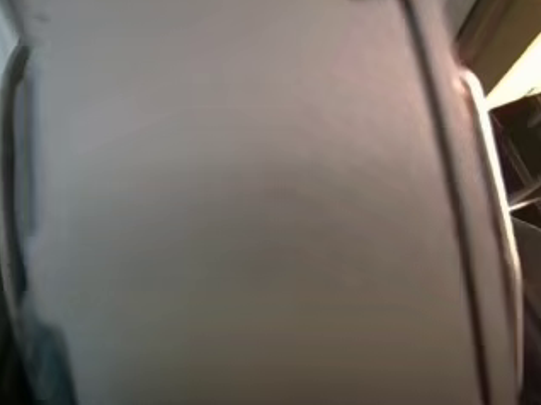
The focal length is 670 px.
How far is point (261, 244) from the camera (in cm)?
5.8
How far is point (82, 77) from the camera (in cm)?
6.2
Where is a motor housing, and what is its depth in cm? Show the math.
Position in the image: (254, 206)
Endpoints: (2, 255), (496, 157)
Span in the image = √((496 − 2)² + (255 − 157)²) = 504 px
Physical span ≈ 4.8 cm
Depth = focal length × physical span ÷ span in the image = 670 × 4.8 ÷ 504 = 6.4 cm
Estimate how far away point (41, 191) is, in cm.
6.0
